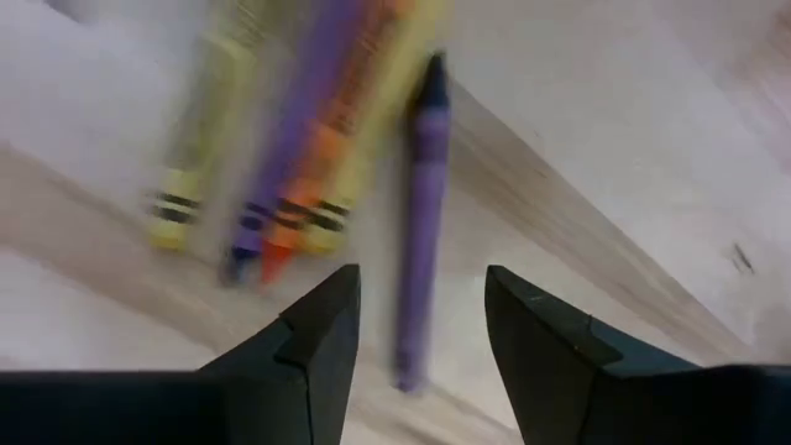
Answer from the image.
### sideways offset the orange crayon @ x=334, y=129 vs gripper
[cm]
2.4 centimetres left

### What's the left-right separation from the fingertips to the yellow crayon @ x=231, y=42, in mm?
46 millimetres left

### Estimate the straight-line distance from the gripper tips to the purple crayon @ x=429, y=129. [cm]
4.2 centimetres

